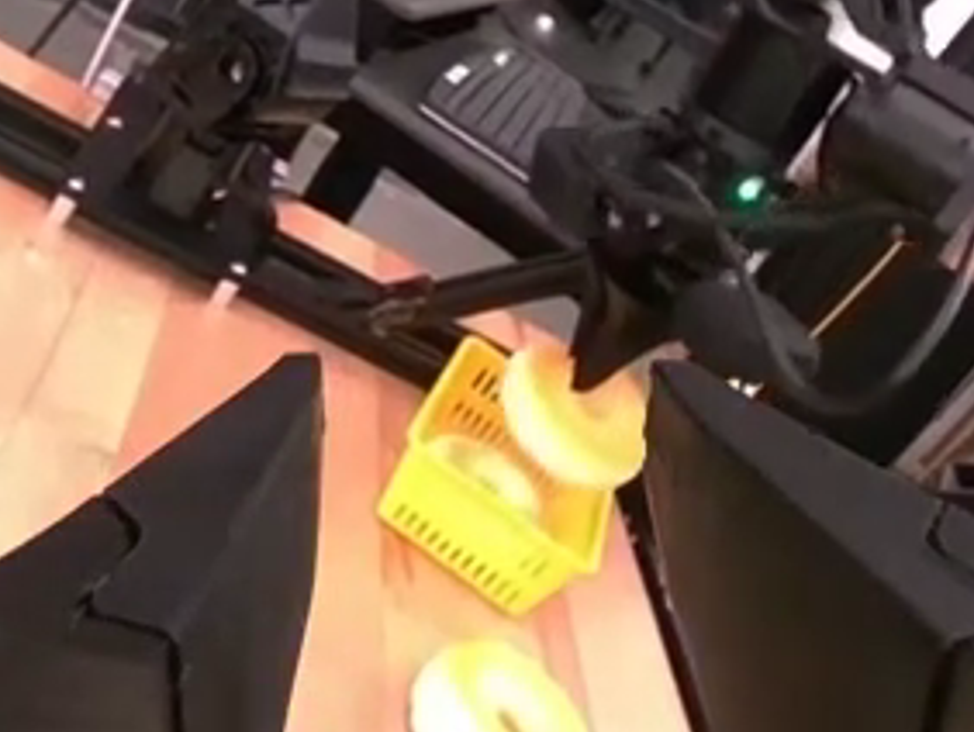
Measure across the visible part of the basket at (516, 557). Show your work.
Physical size ≈ 11.7 cm
Edges: (416, 417), (599, 554)
Size in pixels = √((599 - 416)² + (554 - 417)²) = 229 px
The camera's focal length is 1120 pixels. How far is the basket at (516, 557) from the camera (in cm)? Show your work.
Distance from the camera = focal length × physical size / size in pixels = 1120 × 11.7 / 229 = 57.2 cm
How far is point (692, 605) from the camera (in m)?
0.09
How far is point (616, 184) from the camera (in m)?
0.49
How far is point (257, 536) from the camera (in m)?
0.07
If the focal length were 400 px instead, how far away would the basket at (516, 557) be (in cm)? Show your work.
Distance from the camera = focal length × physical size / size in pixels = 400 × 11.7 / 229 = 20.4 cm
